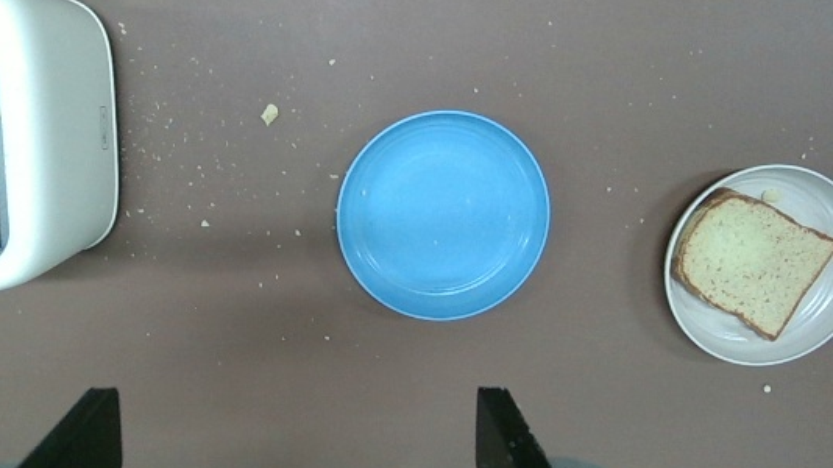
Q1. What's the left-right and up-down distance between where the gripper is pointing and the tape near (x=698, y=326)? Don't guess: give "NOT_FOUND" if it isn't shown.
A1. NOT_FOUND

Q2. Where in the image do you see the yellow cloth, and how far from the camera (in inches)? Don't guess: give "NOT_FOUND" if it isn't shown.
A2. NOT_FOUND

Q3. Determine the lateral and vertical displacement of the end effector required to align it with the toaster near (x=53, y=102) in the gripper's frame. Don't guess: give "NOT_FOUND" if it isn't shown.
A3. 8 in left; 3 in up

